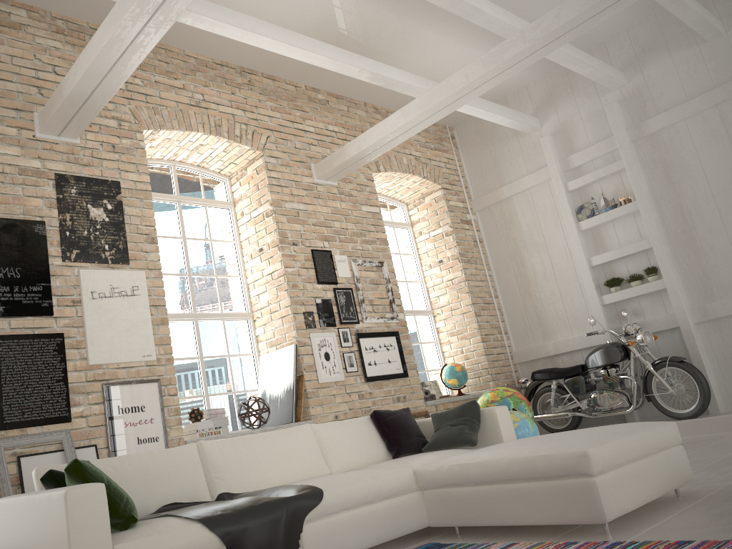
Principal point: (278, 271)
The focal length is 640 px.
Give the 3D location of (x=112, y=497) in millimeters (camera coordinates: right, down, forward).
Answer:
(-736, 1007, 2832)

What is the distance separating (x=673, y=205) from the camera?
7320 mm

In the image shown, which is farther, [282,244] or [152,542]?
[282,244]

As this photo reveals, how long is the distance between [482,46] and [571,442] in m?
5.71

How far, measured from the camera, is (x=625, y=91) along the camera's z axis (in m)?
7.76

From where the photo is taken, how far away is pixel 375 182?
8591 mm

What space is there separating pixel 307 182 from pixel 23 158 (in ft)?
10.4

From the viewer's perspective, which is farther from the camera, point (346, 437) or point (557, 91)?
point (557, 91)

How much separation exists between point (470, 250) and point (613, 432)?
18.6ft

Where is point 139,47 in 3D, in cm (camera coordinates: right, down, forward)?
(-97, -156, 446)

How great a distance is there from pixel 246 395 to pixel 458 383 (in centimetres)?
304

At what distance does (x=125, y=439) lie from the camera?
4964 mm

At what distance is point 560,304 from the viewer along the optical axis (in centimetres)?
830

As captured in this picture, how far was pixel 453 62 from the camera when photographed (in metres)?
7.86

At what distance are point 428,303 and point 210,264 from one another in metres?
3.61

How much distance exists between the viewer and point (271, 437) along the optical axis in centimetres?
425

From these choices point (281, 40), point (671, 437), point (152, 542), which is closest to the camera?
point (152, 542)

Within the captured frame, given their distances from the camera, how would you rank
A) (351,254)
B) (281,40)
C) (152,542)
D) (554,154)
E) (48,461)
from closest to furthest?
(152,542)
(48,461)
(281,40)
(351,254)
(554,154)

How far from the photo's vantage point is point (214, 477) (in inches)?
151

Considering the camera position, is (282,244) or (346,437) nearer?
(346,437)

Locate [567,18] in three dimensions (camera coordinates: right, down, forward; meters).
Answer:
(2.31, -2.01, 5.08)

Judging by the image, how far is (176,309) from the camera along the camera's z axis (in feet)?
21.2

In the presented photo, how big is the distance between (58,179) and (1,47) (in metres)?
1.22
